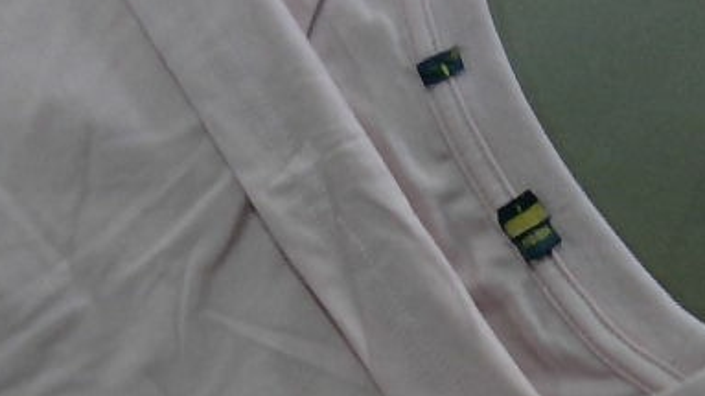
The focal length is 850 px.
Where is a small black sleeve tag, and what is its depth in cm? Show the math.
Position in the image: (439, 67)
Edges: (420, 77), (460, 57)
Apparent size = √((460 - 420)² + (77 - 57)²) = 45 px
Actual size ≈ 1.2 cm
Depth = focal length · actual size / apparent size = 850 · 1.2 / 45 = 22.7 cm
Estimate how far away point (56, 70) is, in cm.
25.8
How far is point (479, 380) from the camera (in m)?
0.229
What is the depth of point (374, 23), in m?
0.239
